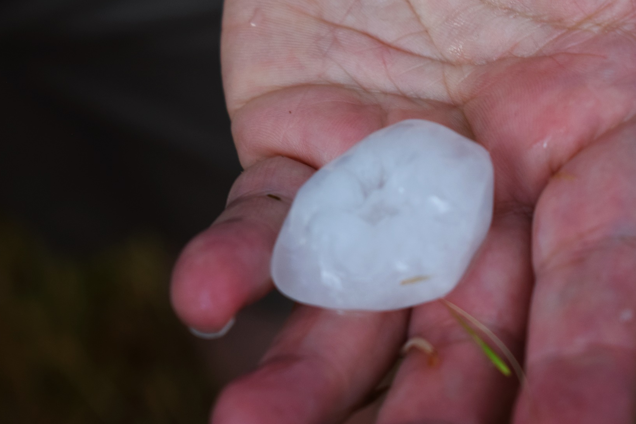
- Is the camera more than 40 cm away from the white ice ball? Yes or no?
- no
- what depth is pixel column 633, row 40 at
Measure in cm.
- In this image, the depth of pixel column 633, row 40 is roughly 18.4 cm.
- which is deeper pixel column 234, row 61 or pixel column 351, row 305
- Between pixel column 234, row 61 and pixel column 351, row 305, the object deeper in the scene is pixel column 234, row 61.
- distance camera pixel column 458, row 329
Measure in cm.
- From the viewpoint of this photo, pixel column 458, row 329 is 15.8 cm away.
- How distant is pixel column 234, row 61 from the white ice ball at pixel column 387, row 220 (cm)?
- A straight line from the white ice ball at pixel column 387, row 220 to pixel column 234, row 61 would be 5.9 cm long.
